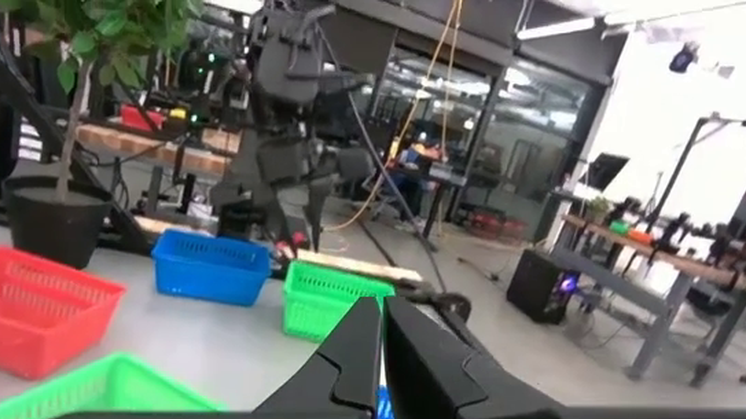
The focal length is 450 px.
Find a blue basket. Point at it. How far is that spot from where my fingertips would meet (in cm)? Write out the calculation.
Where the fingertips would meet: pixel (393, 323), depth ≈ 10.9 cm
Blue basket: pixel (215, 268), depth ≈ 62.5 cm
Ahead = object depth - fingertip depth = 62.5 - 10.9 = 51.6 cm
Right of the fingertips ≈ -20.1 cm
Down from the fingertips ≈ 1.0 cm
Distance = √(ahead² + right² + down²) = √(51.6² + (-20.1)² + 1.0²) = 55.4 cm
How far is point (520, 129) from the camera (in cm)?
432.6
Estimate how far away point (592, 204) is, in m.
3.383
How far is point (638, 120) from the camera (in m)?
3.999
